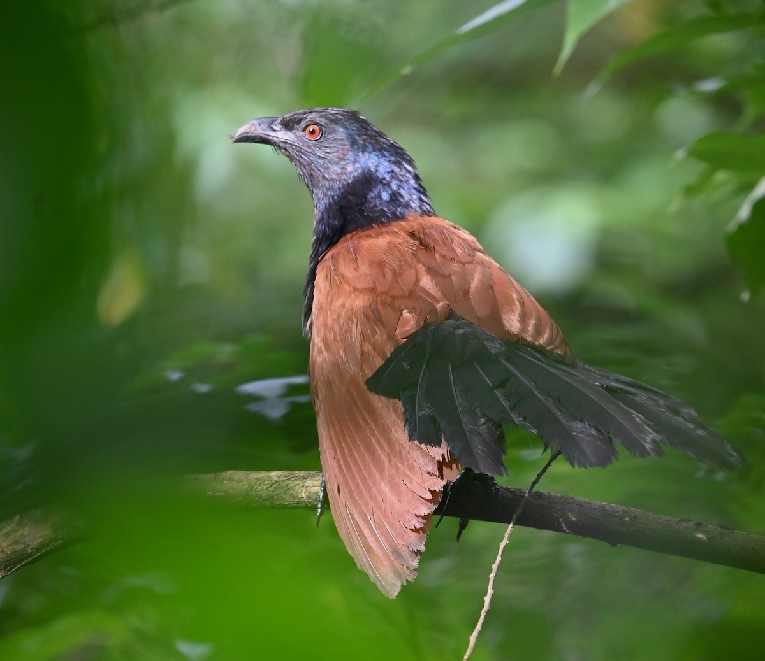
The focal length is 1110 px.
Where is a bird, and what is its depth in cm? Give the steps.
Position in the image: (432, 348)
Opposite edges: (260, 119), (574, 463)
Apparent size = √((574 − 260)² + (463 − 119)²) = 466 px
Actual size ≈ 28.0 cm
Depth = focal length × actual size ÷ apparent size = 1110 × 28.0 ÷ 466 = 66.7 cm
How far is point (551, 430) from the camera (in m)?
0.579
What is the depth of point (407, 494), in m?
0.632
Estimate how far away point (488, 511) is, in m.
0.706
